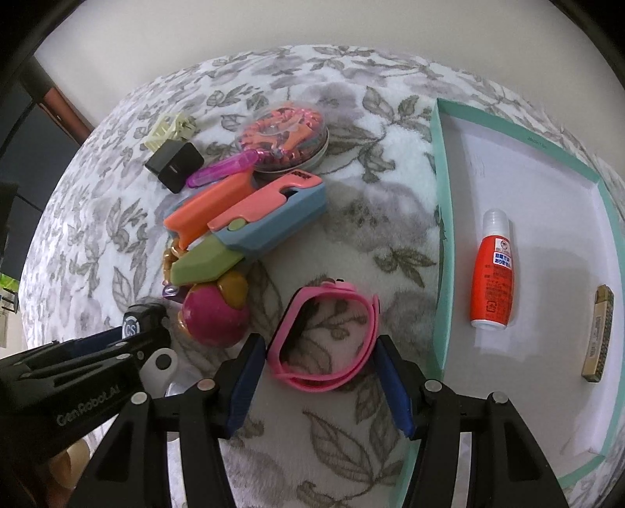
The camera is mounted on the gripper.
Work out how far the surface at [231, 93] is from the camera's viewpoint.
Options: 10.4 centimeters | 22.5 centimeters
22.5 centimeters

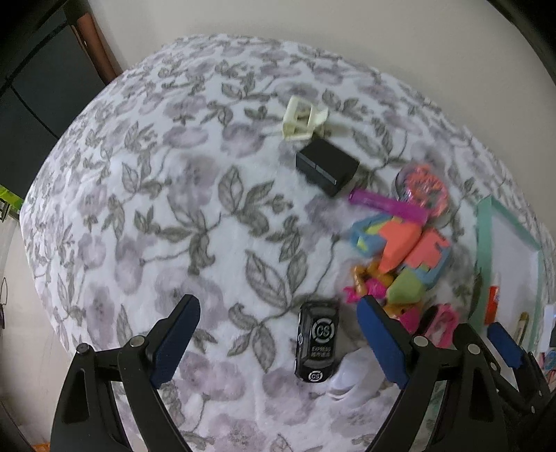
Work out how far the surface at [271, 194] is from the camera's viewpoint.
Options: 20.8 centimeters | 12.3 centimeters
20.8 centimeters

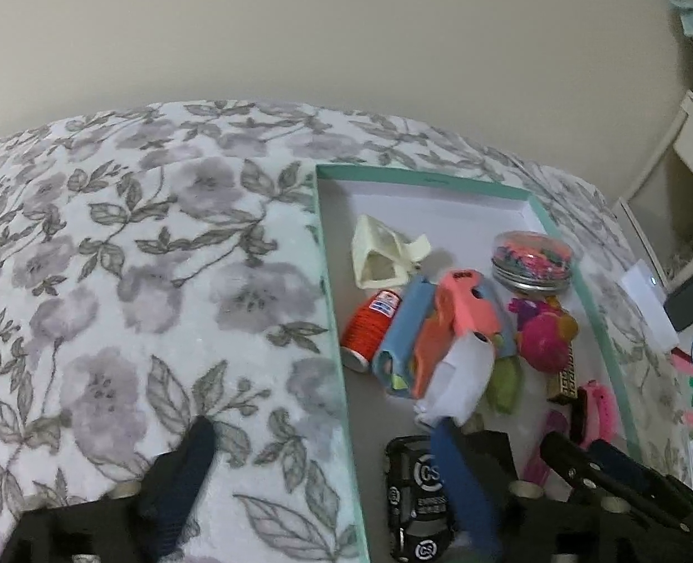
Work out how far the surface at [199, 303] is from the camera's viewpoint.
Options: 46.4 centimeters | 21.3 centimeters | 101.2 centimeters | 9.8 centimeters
21.3 centimeters

